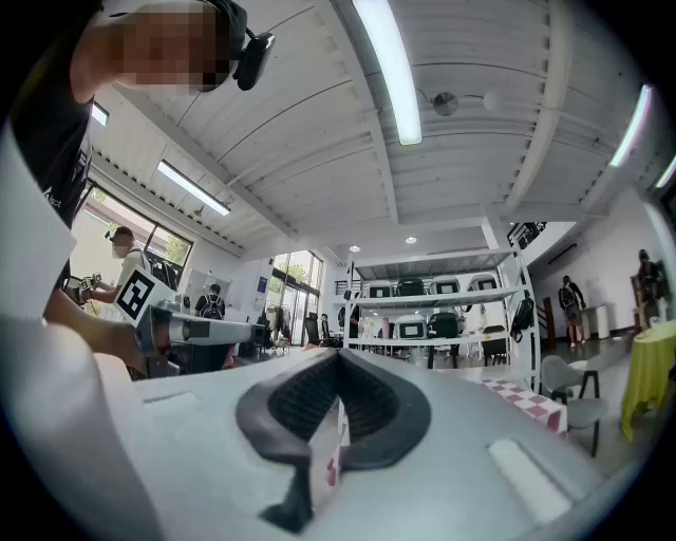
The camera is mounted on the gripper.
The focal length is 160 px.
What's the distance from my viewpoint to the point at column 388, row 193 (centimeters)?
approx. 189.7 centimeters
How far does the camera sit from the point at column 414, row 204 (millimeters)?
approx. 2268 millimeters
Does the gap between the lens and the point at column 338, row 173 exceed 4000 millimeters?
no
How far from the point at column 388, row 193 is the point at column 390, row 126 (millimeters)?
approx. 807 millimeters
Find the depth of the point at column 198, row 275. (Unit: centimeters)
approx. 263.0 centimeters
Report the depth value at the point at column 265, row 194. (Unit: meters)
approx. 2.257 meters
